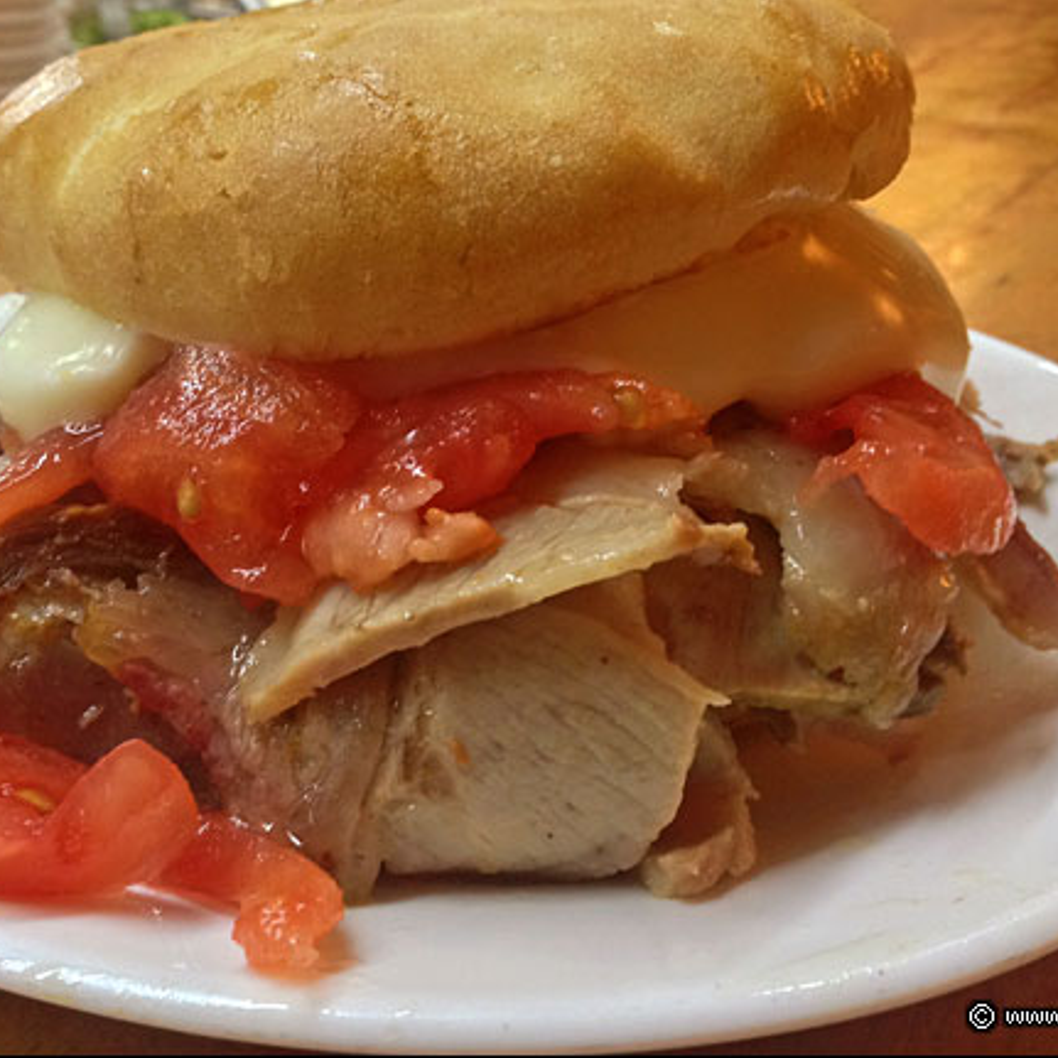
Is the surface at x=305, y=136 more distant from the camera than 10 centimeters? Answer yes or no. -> yes
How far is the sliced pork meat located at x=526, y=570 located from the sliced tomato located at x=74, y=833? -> 6 centimeters
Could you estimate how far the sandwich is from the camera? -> 25 centimeters
